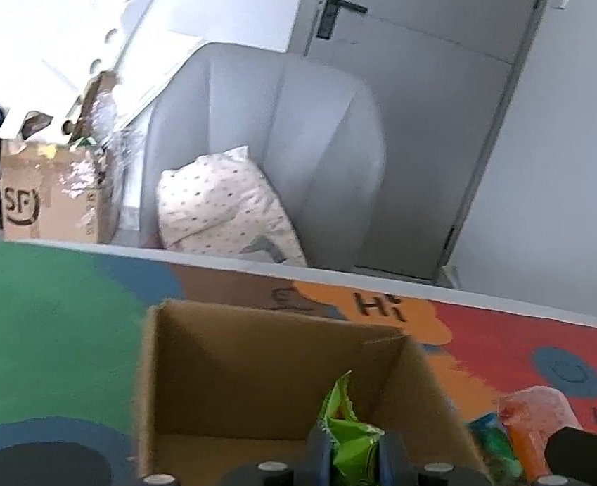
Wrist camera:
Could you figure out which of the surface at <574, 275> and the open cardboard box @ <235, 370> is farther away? The surface at <574, 275> is the more distant one.
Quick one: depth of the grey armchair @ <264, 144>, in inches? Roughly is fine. Estimated at 41 inches.
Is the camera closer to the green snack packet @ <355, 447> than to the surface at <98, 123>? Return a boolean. true
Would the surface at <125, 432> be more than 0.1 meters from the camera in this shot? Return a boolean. true
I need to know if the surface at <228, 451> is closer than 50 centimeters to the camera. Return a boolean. true
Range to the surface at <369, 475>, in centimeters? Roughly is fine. It's roughly 13 centimeters from the lens.
